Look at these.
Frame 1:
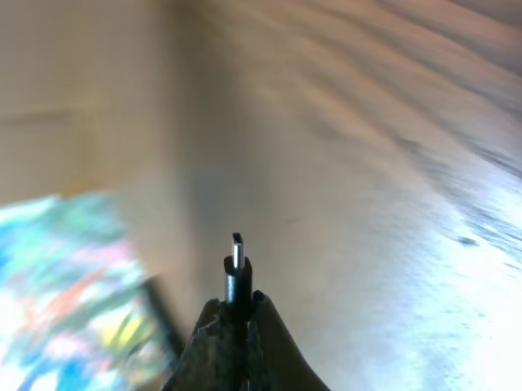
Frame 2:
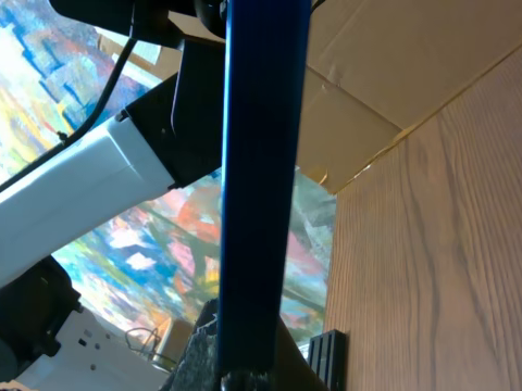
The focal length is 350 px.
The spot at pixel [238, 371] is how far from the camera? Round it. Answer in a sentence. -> In this image, the depth of the spot at pixel [238, 371] is roughly 7 cm.
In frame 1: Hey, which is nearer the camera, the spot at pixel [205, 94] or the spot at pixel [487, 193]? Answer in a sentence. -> From the camera's viewpoint, the closer of the spot at pixel [205, 94] and the spot at pixel [487, 193] is the spot at pixel [487, 193].
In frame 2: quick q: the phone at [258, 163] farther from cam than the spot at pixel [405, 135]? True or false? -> False
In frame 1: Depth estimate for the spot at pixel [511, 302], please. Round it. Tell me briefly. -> The depth of the spot at pixel [511, 302] is 12 cm.
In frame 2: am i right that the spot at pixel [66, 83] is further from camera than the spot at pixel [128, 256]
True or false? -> False
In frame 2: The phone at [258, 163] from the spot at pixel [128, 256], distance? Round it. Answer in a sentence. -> The distance from the phone at [258, 163] to the spot at pixel [128, 256] is 138 cm.
